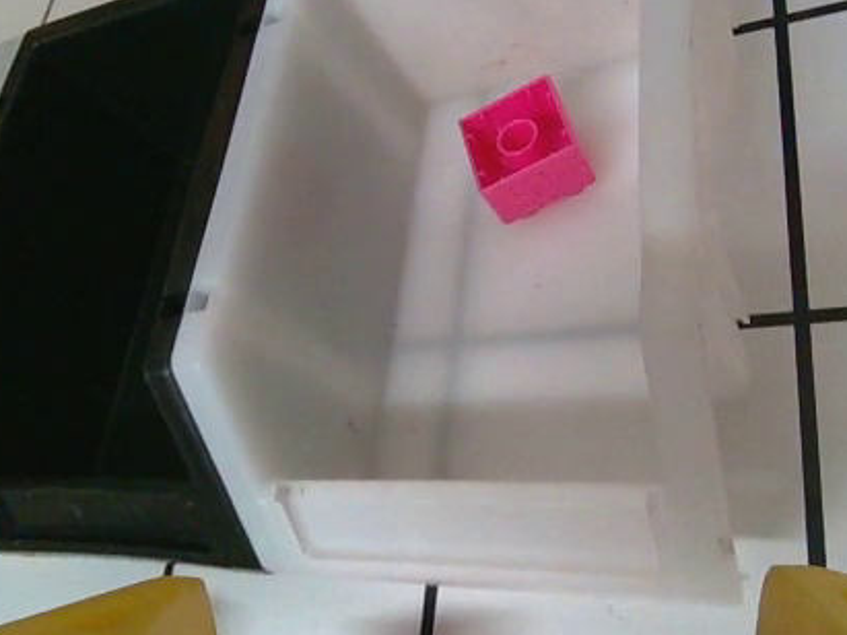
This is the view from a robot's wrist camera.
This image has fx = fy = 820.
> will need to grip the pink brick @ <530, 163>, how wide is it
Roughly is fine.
About 3cm across.
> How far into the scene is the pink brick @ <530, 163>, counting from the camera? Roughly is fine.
It's about 24cm away.
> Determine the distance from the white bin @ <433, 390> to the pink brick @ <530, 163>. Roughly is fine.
Estimated: 7cm.
